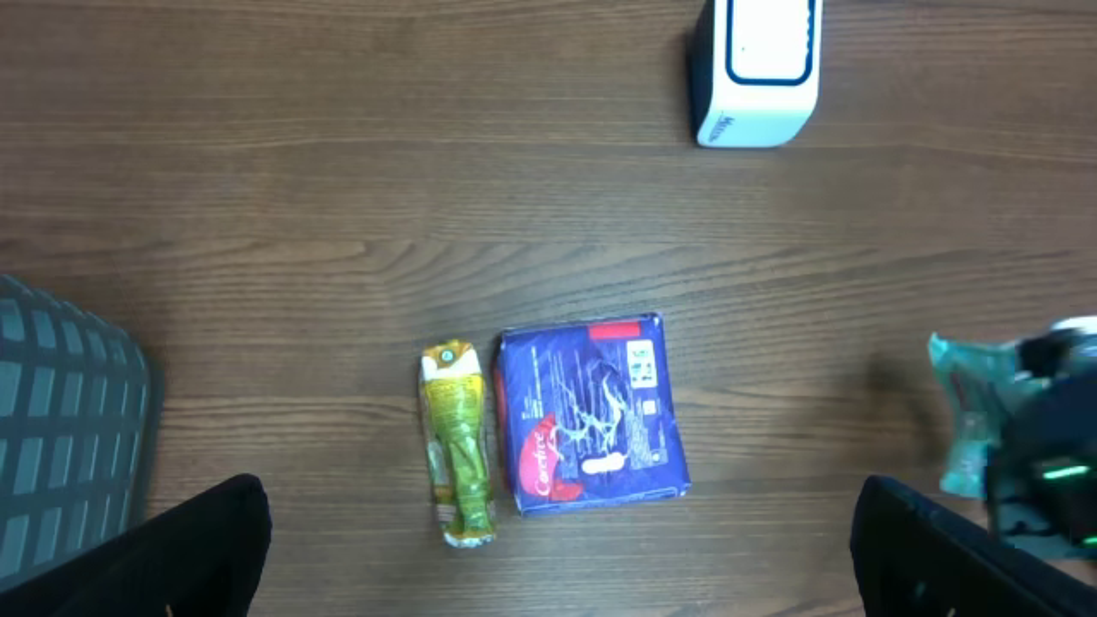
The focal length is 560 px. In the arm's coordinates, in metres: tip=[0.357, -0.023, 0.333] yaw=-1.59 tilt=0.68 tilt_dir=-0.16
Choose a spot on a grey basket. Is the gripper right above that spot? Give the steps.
Grey basket: pixel (81, 393)
Where the gripper would land: (496, 449)
Offset right in the image ≈ -0.240 m
Offset up in the image ≈ 0.030 m
Image right, in the arm's axes = (cos(yaw), sin(yaw)) = (cos(-1.59), sin(-1.59)) = (-0.019, -1.000)
Image up, in the arm's axes = (-sin(yaw), cos(yaw)) = (1.000, -0.019)
Move = offset right * image right + offset up * image up = -0.240 * (-0.019, -1.000) + 0.030 * (1.000, -0.019) = (0.035, 0.239) m
Target = tip + move = (0.357, -0.023) + (0.035, 0.239) = (0.392, 0.216) m
Length of the move = sqrt(0.035^2 + 0.239^2) = 0.242 m
Lined up (within 0.02 m)? 0.242 >= 0.02, so no
